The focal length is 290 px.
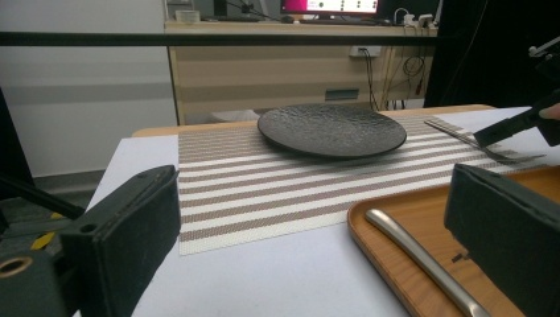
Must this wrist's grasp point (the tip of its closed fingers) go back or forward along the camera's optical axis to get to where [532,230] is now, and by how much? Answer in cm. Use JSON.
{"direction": "back", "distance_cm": 5.0}

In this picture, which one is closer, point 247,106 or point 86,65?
point 86,65

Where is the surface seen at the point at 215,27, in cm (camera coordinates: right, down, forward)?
(-28.7, -57.8, 126.0)

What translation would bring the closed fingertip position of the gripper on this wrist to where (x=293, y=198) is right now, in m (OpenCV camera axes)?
(0.003, 0.032, 0.167)

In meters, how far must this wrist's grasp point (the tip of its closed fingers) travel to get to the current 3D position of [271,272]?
0.114

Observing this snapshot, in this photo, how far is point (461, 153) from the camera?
1.272 ft

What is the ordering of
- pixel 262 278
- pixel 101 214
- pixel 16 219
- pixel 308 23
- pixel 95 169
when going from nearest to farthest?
pixel 101 214 < pixel 262 278 < pixel 16 219 < pixel 95 169 < pixel 308 23

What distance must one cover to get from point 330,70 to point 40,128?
54.73 inches

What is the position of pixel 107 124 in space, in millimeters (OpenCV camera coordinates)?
(-789, -151, 1297)

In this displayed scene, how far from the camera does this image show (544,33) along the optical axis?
120.9 cm

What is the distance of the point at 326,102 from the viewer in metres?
1.640

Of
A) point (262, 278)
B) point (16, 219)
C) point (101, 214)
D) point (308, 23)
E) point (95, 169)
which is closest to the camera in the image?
point (101, 214)

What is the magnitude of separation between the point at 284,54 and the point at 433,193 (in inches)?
50.94

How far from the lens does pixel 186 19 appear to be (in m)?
1.240

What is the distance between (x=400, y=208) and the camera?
26.8cm

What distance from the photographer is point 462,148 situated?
40.3cm

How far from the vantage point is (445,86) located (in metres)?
1.448

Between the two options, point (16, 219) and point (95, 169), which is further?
point (95, 169)

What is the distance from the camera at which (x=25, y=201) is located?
127.4cm

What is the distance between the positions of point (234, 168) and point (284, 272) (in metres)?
0.158

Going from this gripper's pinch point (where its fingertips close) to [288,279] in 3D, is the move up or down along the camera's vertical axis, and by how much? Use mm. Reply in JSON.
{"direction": "down", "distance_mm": 75}

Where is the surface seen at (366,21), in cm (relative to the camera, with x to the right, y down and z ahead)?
(50.8, -80.9, 169.4)

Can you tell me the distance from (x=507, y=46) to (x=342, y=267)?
1.650 metres

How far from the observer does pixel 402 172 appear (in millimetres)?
334

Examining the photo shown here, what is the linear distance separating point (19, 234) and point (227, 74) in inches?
42.23

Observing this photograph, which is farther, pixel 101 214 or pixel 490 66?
pixel 490 66

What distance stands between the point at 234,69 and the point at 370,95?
818 millimetres
